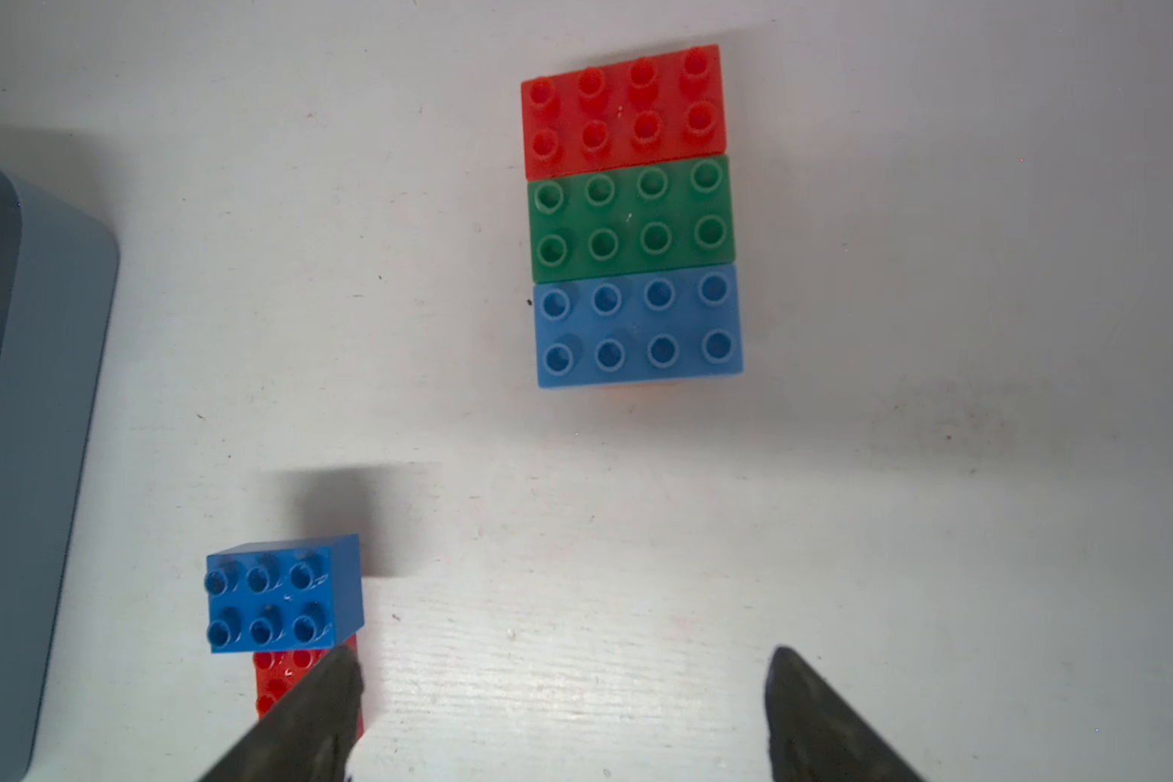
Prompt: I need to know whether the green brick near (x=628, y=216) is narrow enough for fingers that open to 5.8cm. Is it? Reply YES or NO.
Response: YES.

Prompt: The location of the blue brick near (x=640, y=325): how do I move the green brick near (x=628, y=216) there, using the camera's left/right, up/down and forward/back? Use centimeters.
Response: Right 0.3cm, then down 3.2cm, then back 0.2cm.

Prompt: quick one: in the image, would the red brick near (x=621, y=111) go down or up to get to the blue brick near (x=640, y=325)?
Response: Down.

